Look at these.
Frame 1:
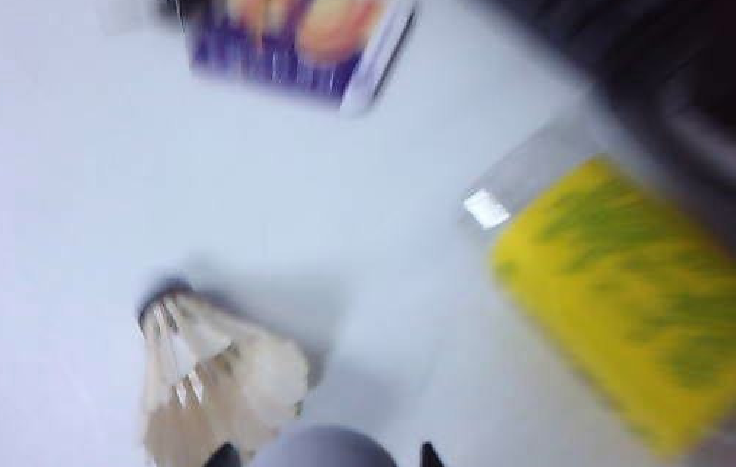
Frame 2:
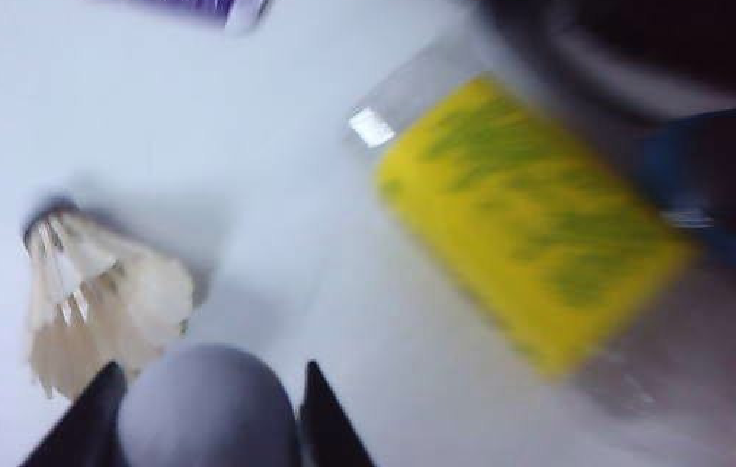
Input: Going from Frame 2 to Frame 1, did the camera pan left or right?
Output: left
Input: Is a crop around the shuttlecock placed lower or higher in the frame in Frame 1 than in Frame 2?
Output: lower
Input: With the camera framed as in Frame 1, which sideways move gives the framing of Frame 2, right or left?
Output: right
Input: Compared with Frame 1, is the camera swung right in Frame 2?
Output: yes
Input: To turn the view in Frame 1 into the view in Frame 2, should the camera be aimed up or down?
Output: down
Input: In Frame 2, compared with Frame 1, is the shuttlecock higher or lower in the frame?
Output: higher
